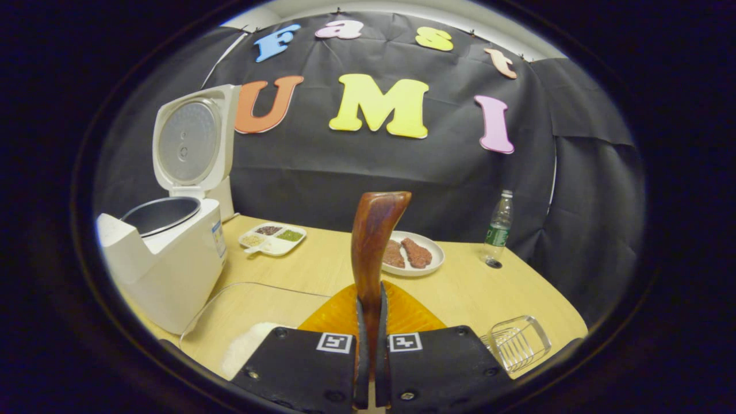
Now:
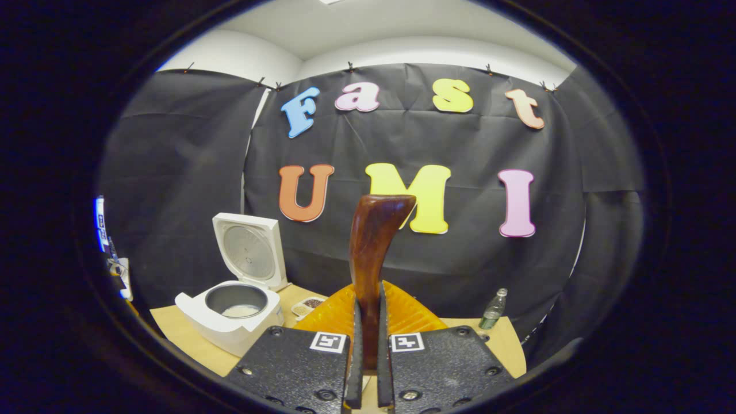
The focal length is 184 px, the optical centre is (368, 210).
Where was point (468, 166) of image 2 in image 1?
[445, 86]
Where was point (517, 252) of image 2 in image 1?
[497, 172]
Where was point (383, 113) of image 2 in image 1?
[364, 40]
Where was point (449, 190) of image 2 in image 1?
[428, 101]
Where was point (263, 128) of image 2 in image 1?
[229, 61]
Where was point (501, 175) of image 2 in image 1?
[477, 98]
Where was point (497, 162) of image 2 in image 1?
[473, 89]
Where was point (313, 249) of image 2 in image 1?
[267, 163]
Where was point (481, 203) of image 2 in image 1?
[459, 116]
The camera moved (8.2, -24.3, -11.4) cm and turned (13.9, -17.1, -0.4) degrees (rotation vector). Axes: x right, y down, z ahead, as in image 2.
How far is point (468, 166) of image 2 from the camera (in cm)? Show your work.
In image 1: (445, 86)
Lens distortion: too large to triangulate
Depth ~ 67.4 cm
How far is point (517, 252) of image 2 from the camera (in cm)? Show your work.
In image 1: (497, 172)
Lens distortion: too large to triangulate
Depth ~ 56.4 cm
